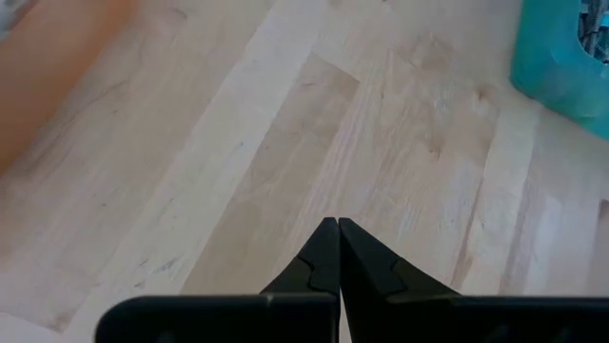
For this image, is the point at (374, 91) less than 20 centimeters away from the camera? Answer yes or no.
no
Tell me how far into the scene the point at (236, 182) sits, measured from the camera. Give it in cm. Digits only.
21.9
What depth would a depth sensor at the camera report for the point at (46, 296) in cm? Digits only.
17.7
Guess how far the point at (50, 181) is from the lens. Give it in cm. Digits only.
18.9
